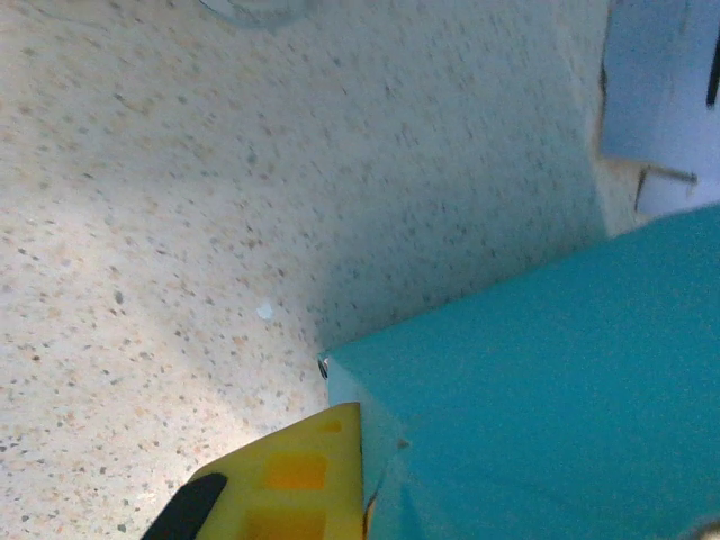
Q: Distance of the spot at <431, 60> from the lens (cm)?
A: 22.1 centimetres
Q: How much larger is the depth of the spot at <609, 224> than that of the spot at <435, 521> (cm)?
A: 19.7 centimetres
Q: How far from the spot at <435, 521> is the spot at <11, 332> (cm)?
A: 19.9 centimetres
Q: How far from the camera would you say the spot at <84, 213> is (cm)?
A: 18.6 centimetres
Q: Where along the depth axis is the spot at <219, 163>, counting from the camera (cm)?
A: 19.9 centimetres
Q: From where this photo was taken, how far away is the spot at <59, 83> (cm)?
A: 18.1 centimetres
Q: What is the depth value of the spot at <11, 332> (cm)?
A: 18.2 centimetres
